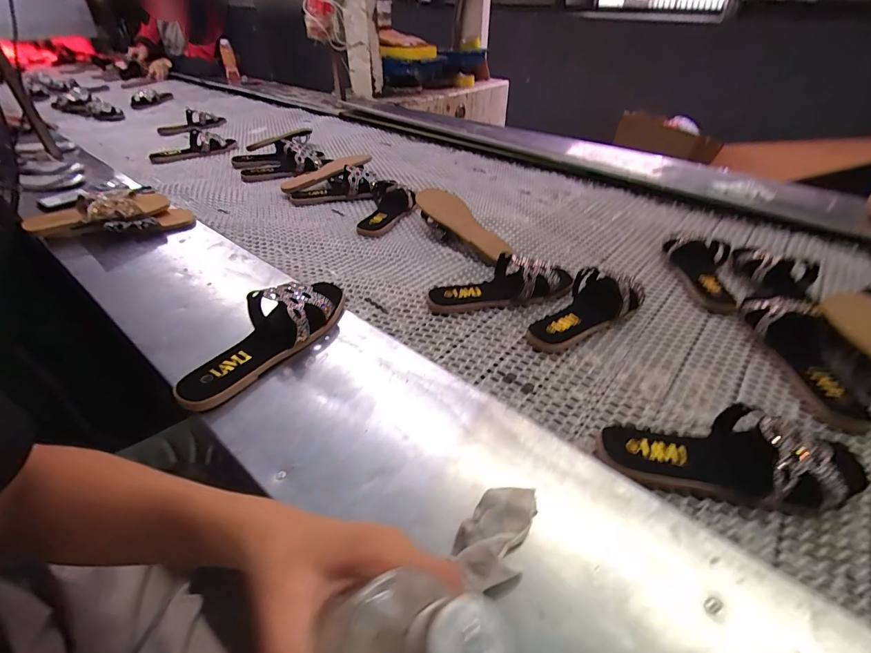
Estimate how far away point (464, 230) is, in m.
0.753
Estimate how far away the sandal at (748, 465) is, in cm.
40.3
